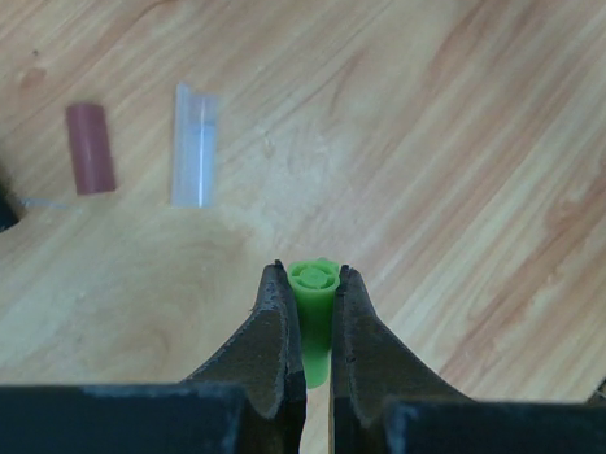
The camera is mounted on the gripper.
What distance separates the point at (138, 318) from the camera? Answer in a sentence.

The distance from the camera to the point at (138, 318) is 20.8cm.

Estimate the camera's range to the point at (262, 230). Answer in a sentence.

The estimated depth of the point at (262, 230) from the camera is 21.5cm.

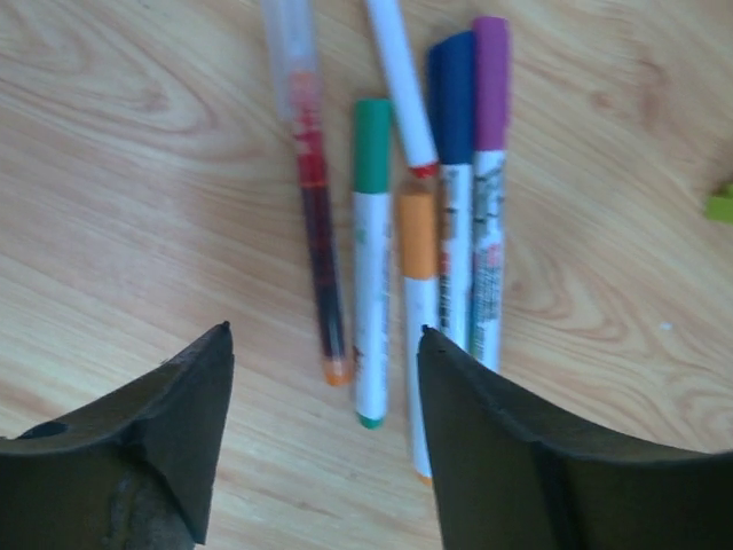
What distance separates the point at (241, 99) from the camera? Answer in a sentence.

The distance from the camera to the point at (241, 99) is 16.0cm.

Estimate the camera's range to the point at (543, 476). Answer in a sentence.

The estimated depth of the point at (543, 476) from the camera is 6.5cm.

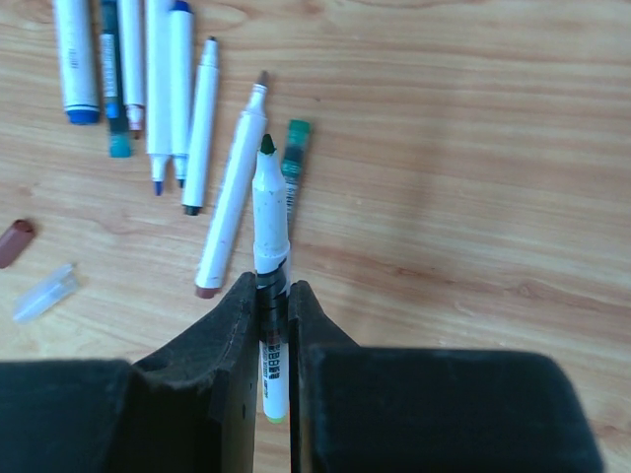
What distance separates the point at (225, 120) from the camera? Answer in a sentence.

The distance from the camera to the point at (225, 120) is 20.4cm.

Estimate the camera's range to the point at (436, 164). Answer in a sentence.

The estimated depth of the point at (436, 164) from the camera is 19.1cm.

